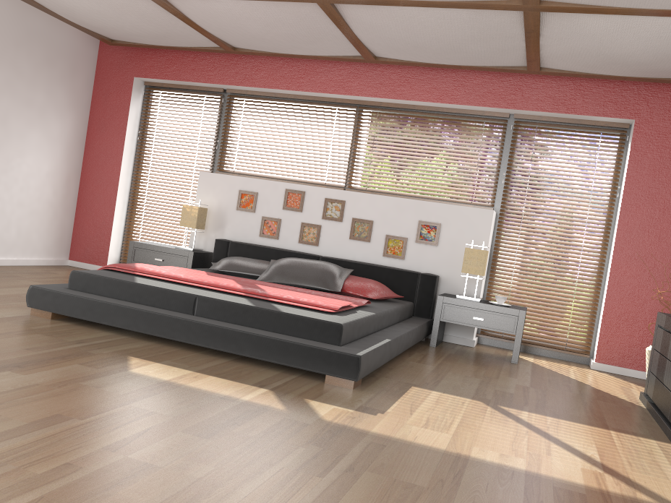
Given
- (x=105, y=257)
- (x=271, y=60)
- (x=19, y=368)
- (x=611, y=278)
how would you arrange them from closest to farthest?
1. (x=19, y=368)
2. (x=611, y=278)
3. (x=271, y=60)
4. (x=105, y=257)

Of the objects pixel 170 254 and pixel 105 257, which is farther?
pixel 105 257

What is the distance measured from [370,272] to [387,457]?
10.9 feet

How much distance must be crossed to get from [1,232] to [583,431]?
5.36m

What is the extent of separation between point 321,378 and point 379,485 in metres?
1.42

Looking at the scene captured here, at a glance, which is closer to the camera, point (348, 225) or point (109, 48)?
point (348, 225)

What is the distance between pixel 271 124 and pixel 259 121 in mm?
190

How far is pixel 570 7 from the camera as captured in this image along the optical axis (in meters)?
3.87

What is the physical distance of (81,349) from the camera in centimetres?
333

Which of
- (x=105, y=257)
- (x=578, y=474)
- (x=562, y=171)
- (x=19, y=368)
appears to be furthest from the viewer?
(x=105, y=257)

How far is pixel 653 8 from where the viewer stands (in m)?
3.71

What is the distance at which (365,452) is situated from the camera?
2427 millimetres

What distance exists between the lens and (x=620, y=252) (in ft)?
17.4

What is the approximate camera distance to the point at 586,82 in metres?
5.42

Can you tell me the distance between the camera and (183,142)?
6779mm

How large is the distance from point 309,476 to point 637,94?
15.0ft

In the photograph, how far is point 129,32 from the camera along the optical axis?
19.2 feet

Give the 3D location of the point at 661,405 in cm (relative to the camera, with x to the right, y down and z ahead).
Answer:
(190, 90, 375)

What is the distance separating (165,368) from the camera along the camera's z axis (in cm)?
320

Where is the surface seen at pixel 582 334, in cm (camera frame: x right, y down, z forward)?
(214, 72, 556)

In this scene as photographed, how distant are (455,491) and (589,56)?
359cm

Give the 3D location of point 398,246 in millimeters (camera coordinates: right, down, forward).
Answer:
(564, -49, 5781)

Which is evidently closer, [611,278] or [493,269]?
[611,278]
